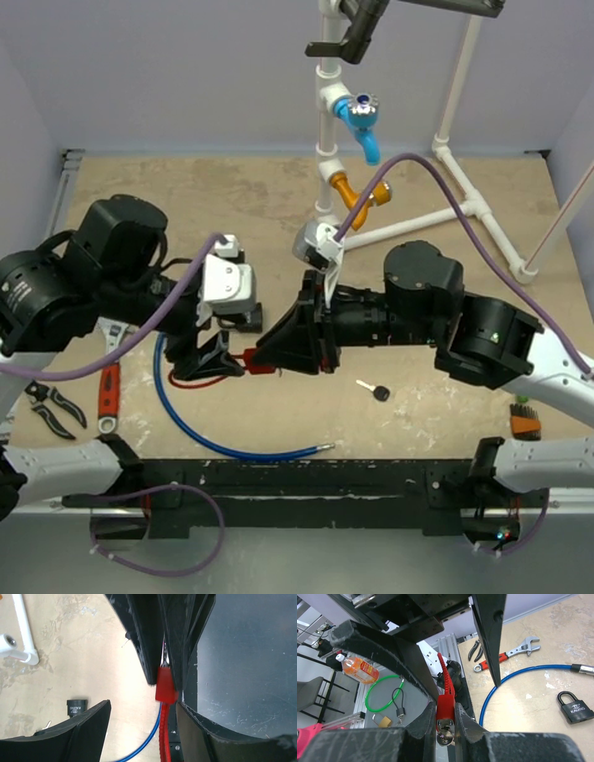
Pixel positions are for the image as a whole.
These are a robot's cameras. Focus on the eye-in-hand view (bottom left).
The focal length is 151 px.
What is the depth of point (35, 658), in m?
0.475
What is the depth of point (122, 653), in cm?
50.9
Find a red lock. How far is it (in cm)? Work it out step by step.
Location: (165, 689)
Endpoints: (166, 667), (166, 703)
Size in the image = 703 - 667 = 36 px
Physical size ≈ 3.1 cm
Distance = focal length * physical size / size in the image = 151 * 3.1 / 36 = 13.0 cm
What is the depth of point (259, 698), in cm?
49.8
